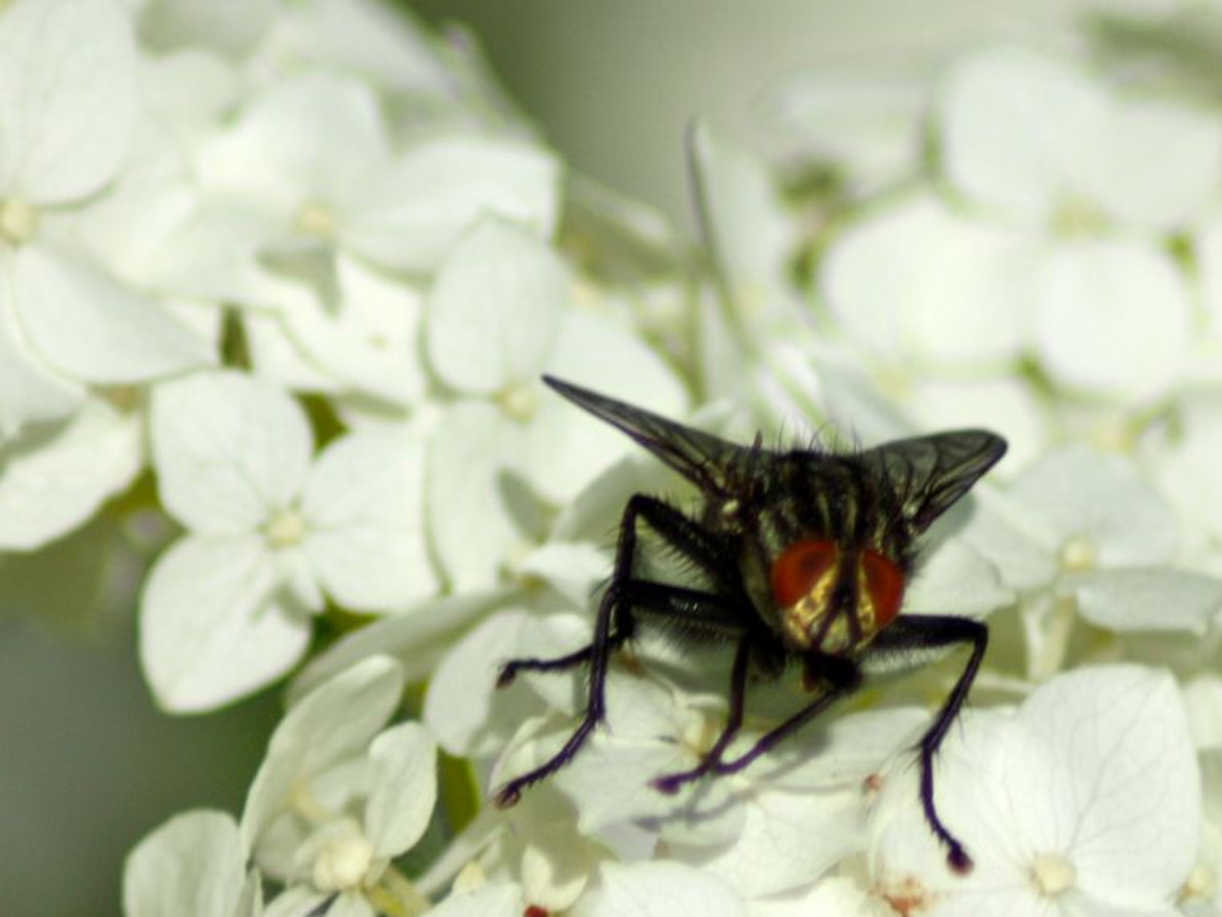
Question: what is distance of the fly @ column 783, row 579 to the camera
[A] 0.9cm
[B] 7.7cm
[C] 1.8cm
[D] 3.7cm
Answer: B

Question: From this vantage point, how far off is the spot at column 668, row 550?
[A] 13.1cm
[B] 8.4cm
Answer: B

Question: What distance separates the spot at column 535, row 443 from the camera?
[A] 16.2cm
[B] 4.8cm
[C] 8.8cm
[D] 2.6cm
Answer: C

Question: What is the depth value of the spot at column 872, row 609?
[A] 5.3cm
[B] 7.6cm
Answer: B

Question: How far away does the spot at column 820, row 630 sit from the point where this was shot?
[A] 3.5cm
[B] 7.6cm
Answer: B

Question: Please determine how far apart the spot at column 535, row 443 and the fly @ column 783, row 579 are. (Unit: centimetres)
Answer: 1.4cm

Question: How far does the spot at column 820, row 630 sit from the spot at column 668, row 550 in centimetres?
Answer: 0.9cm

